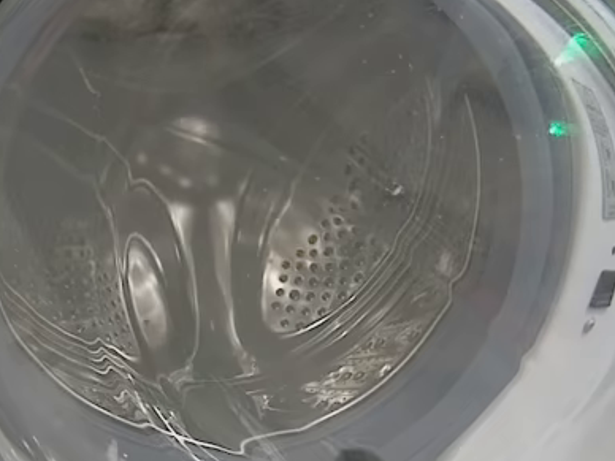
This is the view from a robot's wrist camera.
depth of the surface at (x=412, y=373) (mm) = 426
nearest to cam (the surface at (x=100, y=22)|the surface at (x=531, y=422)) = surface at (x=100, y=22)
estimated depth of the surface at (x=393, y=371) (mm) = 426
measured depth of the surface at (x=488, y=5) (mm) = 363
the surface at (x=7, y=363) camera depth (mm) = 367
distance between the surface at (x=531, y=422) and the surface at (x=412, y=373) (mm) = 73
